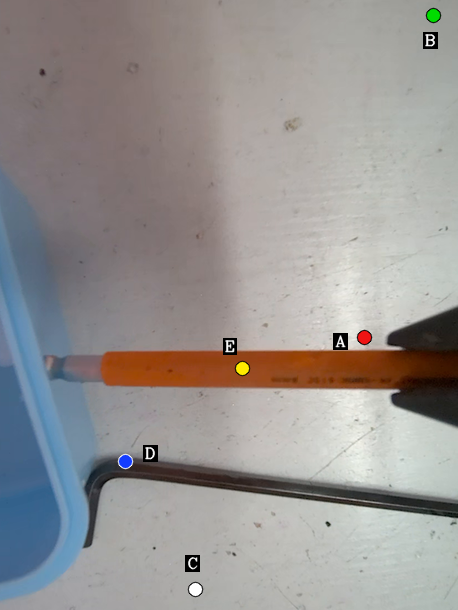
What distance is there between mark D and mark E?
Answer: 11.2 centimeters
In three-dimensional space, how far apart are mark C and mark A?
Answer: 15.4 centimeters
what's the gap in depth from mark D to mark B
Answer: 3.9 centimeters
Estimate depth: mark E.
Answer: 8.5 centimeters
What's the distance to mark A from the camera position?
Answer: 19.1 centimeters
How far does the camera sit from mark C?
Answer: 16.9 centimeters
